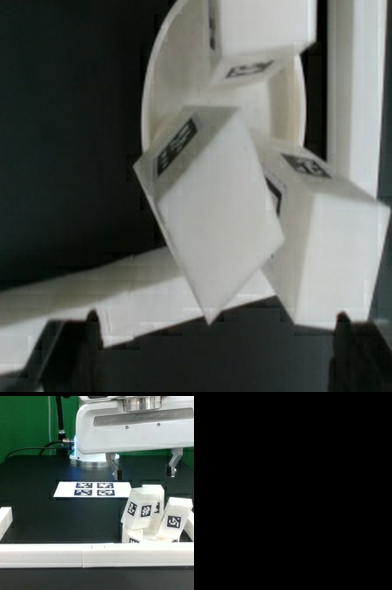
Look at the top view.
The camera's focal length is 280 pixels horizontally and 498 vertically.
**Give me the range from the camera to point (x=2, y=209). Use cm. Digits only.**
19.5

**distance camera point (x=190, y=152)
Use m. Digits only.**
0.104

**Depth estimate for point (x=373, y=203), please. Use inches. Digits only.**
4.7

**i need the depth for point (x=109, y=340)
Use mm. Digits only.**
188

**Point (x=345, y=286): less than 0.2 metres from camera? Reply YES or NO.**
YES.

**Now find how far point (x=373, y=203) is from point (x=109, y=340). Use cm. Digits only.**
16.1

